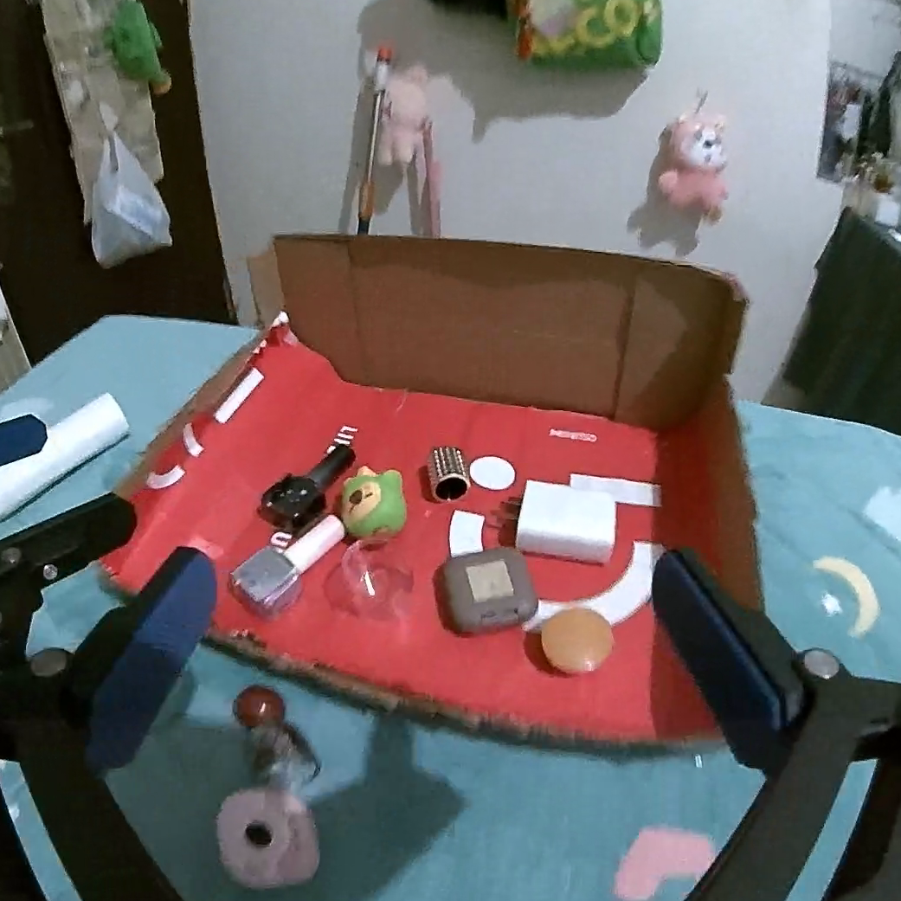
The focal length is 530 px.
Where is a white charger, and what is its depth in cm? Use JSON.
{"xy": [563, 523], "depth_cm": 29.9}
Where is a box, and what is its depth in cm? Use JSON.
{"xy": [626, 339], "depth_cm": 36.4}
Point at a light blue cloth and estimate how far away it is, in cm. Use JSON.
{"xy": [438, 823], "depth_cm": 18.7}
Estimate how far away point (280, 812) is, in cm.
17.3
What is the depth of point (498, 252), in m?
0.357
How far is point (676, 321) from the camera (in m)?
0.341
